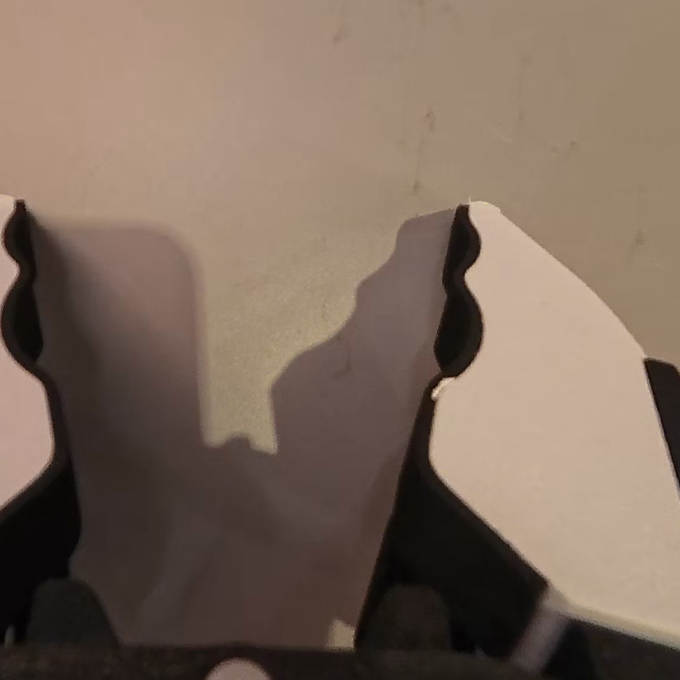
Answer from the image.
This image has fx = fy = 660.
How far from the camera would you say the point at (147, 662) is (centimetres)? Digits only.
5.4
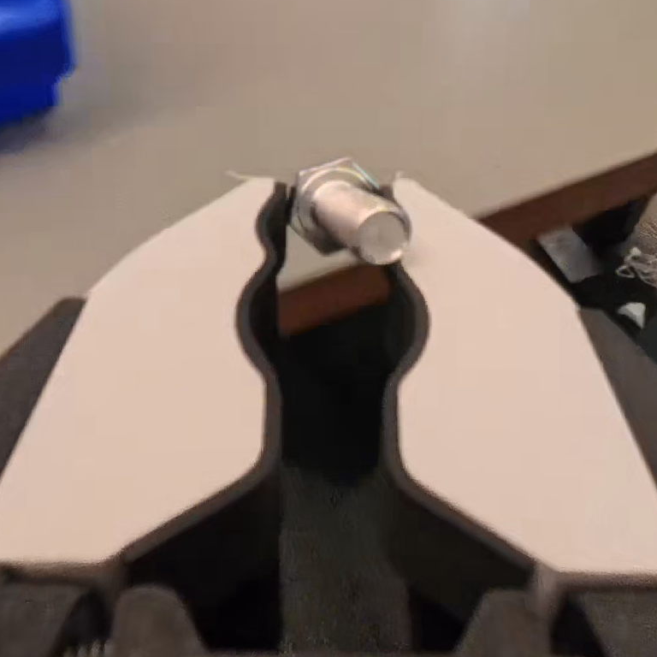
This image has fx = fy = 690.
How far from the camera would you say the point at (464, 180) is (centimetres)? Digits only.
27.5
